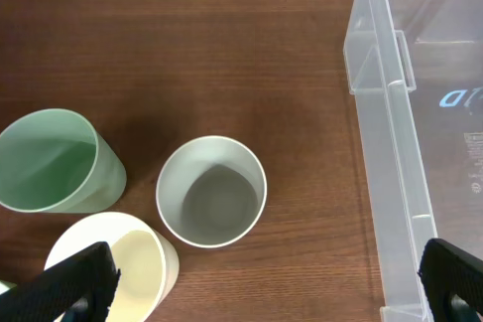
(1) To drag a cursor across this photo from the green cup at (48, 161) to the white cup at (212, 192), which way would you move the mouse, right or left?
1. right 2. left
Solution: 1
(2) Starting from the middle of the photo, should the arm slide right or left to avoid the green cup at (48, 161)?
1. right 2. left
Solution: 1
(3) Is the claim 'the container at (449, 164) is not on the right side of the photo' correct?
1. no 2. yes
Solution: 1
